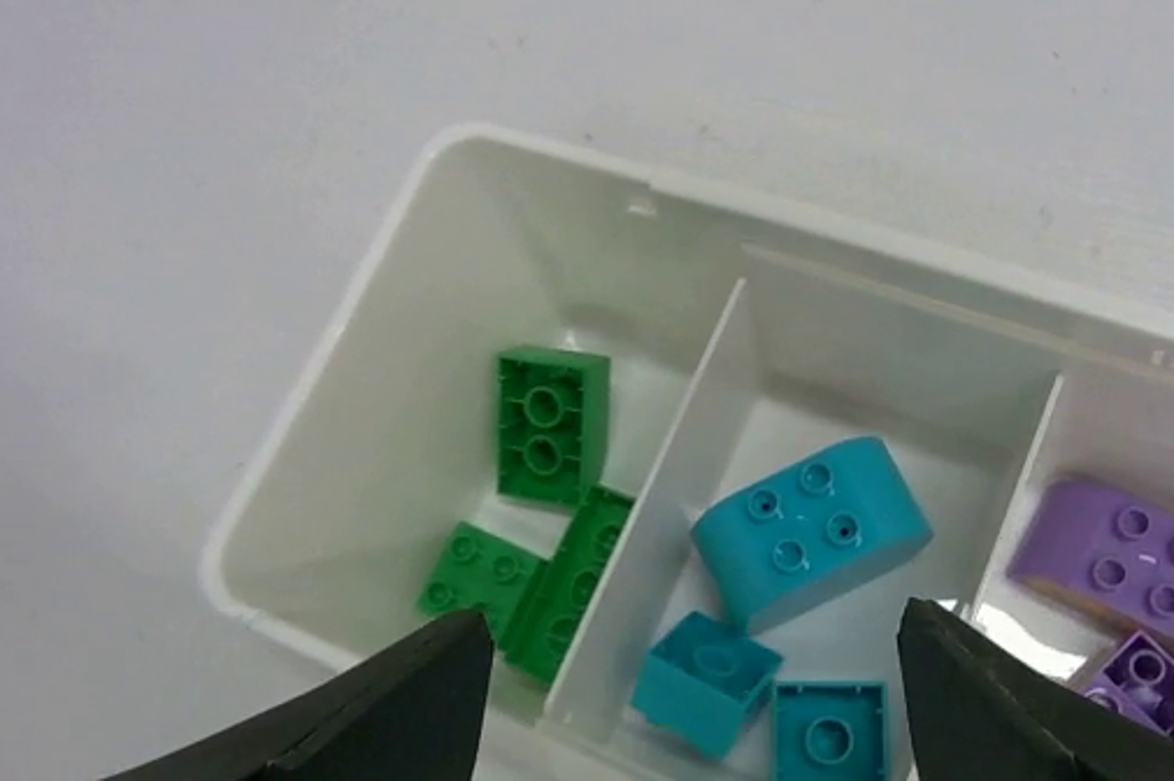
Operator: Hauling the small teal brick located at (707, 675) over to the purple brick located at (1105, 552), which side of the small teal brick located at (707, 675) is the leading side, right or left?
Options: right | left
Robot: right
Operator: Which side of the purple brick located at (1105, 552), right or left, should a spoon go if it must sit between the purple brick located at (1105, 552) and the small teal brick located at (707, 675) in the picture?
Options: left | right
Robot: left
